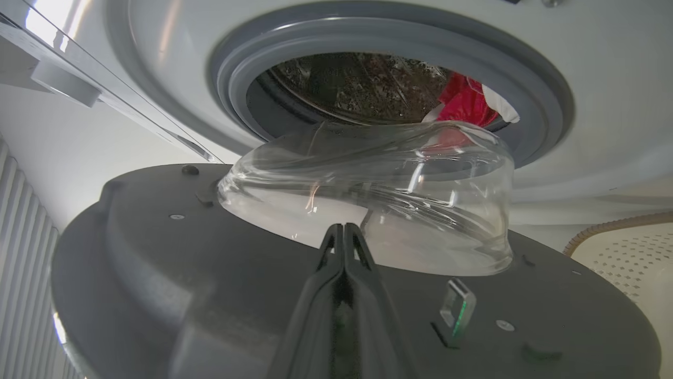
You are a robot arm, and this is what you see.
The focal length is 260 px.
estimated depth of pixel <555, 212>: 15.1 inches
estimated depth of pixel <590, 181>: 9.9 inches
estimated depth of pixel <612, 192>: 10.2 inches
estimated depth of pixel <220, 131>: 13.3 inches
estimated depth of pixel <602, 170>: 8.8 inches
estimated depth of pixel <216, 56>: 7.2 inches
